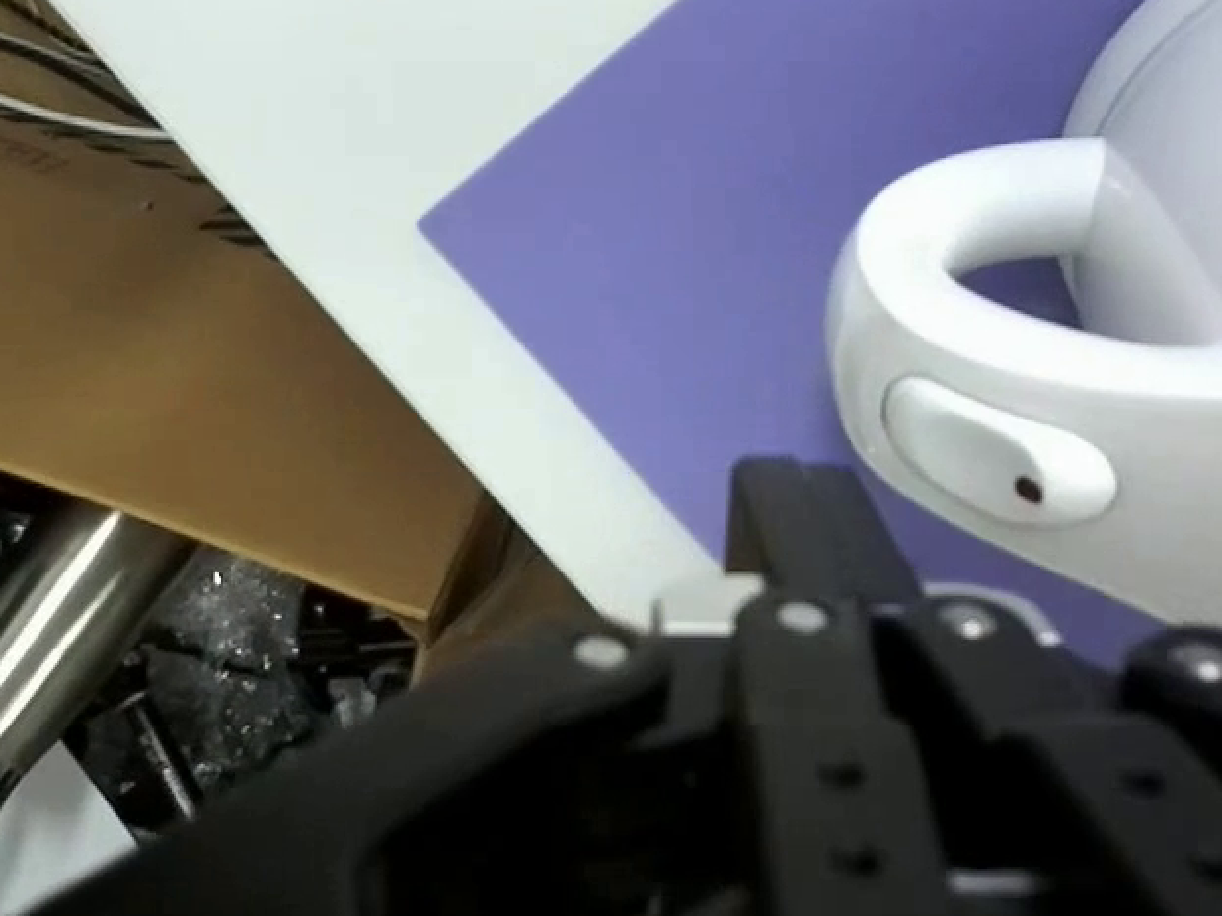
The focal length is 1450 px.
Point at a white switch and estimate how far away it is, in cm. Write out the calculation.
Pixel: (1021, 468)
Endpoints: (885, 420), (1109, 504)
Apparent size = sqrt((1109 - 885)**2 + (504 - 420)**2) = 239 px
Real size ~ 3.6 cm
Distance from the camera = focal length * real size / apparent size = 1450 * 3.6 / 239 = 21.8 cm
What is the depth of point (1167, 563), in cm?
21.8
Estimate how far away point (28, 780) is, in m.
0.955
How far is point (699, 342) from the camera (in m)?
0.412
